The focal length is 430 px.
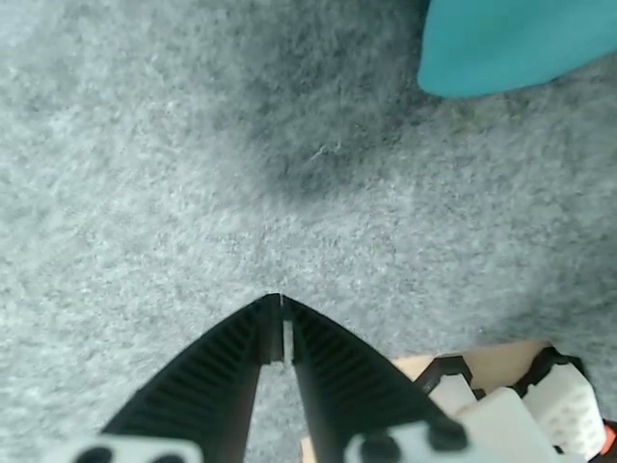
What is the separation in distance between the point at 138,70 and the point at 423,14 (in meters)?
0.084

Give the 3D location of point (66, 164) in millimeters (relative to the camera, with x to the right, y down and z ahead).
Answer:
(-74, -21, 134)

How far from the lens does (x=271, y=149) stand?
0.458 feet

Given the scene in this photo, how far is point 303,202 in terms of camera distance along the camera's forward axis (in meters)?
0.150

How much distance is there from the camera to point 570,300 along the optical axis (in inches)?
7.18

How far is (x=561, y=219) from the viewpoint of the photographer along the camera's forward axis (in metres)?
0.167

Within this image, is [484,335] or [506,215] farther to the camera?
[484,335]

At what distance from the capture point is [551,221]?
16.6 cm

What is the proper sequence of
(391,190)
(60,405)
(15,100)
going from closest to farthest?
1. (15,100)
2. (391,190)
3. (60,405)

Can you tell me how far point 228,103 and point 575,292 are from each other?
157 millimetres

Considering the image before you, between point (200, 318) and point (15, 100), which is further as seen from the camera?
point (200, 318)

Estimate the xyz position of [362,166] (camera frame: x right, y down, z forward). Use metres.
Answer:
(0.019, -0.022, 0.146)

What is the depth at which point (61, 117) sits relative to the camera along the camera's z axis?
0.128 m

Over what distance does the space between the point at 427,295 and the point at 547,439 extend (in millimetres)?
92

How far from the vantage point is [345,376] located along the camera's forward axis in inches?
3.80

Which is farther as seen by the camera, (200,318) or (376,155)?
(200,318)

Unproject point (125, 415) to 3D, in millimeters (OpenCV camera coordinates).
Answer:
(-34, 34, 82)

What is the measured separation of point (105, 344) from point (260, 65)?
12.0 cm

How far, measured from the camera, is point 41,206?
14.0 centimetres

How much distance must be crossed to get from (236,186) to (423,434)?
9.5 centimetres

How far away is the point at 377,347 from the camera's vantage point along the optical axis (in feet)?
0.596

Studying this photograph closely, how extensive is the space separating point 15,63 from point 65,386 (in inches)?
4.89

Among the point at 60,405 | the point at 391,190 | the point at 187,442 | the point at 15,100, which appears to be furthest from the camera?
the point at 60,405
